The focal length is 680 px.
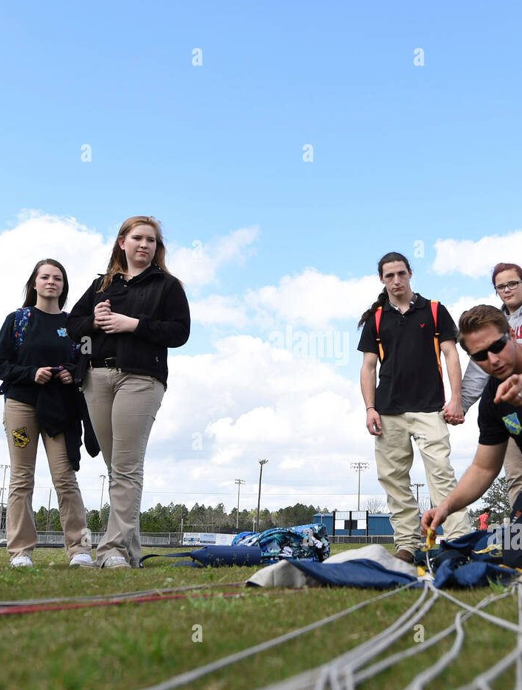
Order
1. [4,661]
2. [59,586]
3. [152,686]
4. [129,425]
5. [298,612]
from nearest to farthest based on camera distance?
[152,686], [4,661], [298,612], [59,586], [129,425]

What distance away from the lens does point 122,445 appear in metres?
4.52

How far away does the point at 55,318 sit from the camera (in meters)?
5.34

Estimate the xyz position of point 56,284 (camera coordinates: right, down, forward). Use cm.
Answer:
(-154, -45, 530)

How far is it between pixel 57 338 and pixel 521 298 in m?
3.46

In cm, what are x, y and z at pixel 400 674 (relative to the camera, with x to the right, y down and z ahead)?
(27, 65, 129)

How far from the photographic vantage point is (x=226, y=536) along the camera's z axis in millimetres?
42185

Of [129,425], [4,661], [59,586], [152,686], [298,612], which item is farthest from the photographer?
[129,425]

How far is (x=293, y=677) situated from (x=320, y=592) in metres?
1.48

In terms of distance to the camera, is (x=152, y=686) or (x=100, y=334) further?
(x=100, y=334)

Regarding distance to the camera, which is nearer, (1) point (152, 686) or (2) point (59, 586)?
(1) point (152, 686)

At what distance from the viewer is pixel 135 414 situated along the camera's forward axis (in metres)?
4.51

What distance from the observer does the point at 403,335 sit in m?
5.11

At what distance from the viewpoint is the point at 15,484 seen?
16.2ft

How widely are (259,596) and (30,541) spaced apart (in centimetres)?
299

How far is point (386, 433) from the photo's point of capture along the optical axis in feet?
16.4

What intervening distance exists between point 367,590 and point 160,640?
1352 mm

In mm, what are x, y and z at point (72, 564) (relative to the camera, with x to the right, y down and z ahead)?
(-1289, 1515, 4706)

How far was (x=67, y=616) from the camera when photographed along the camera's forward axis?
6.92 ft

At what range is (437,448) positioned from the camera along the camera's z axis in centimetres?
468

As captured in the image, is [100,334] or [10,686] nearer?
[10,686]

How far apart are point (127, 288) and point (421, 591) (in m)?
3.10

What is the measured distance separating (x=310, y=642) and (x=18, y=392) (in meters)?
3.90
